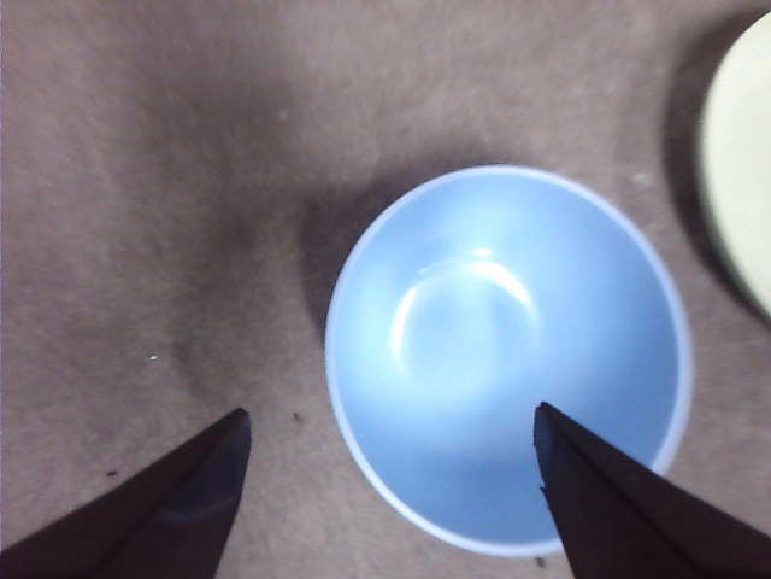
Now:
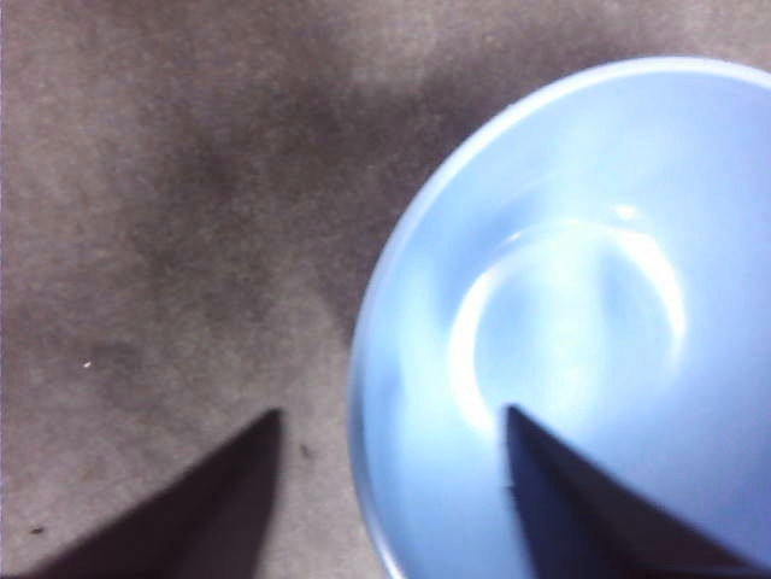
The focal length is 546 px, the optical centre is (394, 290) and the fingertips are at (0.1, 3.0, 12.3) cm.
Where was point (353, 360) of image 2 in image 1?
[327, 343]
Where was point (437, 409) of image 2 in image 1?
[384, 375]
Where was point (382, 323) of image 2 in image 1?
[345, 317]
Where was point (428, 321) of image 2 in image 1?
[376, 317]
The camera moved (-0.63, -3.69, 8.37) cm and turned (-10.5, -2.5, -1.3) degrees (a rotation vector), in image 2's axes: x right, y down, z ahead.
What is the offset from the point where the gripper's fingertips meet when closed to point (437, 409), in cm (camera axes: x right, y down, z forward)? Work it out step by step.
In image 1: (384, 375)
Lens distortion: small
Corrected for the turn = (384, 375) rotated by (10.5, 2.5, 1.3) degrees = (407, 274)
Disparity in y = 274 − 409 = -135 px
Pixels from centre = 274 − 290 = -16 px
Depth = (focal length × move down − pixels from centre × move ahead) / disparity = (546 × (-3.69) − (-16) × 8.37) / (-135) = (-2014.74 − (-133.92)) / (-135) = -1880.82 / (-135) = 13.9 cm
Right of the camera = (x − centre x) × depth / focal length = (437 − 394) × 13.9 / 546 = 1.1 cm
Down from the camera = (y − centre y) × depth / focal length = (409 − 290) × 13.9 / 546 = 3.0 cm
From the fingertips = (right, down, depth) − fingertips = (1.1, 3.0, 13.9) − (0.1, 3.0, 12.3) = (1.0, 0.0, 1.6) cm
Between the fingers? maybe
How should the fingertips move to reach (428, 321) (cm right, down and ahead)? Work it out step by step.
In image 1: (376, 317)
Lens distortion: small
Corrected for the turn = (376, 317) rotated by (10.5, 2.5, 1.3) degrees = (400, 216)
Disparity in y = 216 − 321 = -105 px
Pixels from centre = 216 − 290 = -74 px
Depth = (focal length × move down − pixels from centre × move ahead) / disparity = (546 × (-3.69) − (-74) × 8.37) / (-105) = (-2014.74 − (-619.38)) / (-105) = -1395.36 / (-105) = 13.3 cm
Right of the camera = (x − centre x) × depth / focal length = (428 − 394) × 13.3 / 546 = 0.8 cm
Down from the camera = (y − centre y) × depth / focal length = (321 − 290) × 13.3 / 546 = 0.8 cm
From the fingertips = (right, down, depth) − fingertips = (0.8, 0.8, 13.3) − (0.1, 3.0, 12.3) = (0.7, -2.2, 1.0) cm
Between the fingers? no
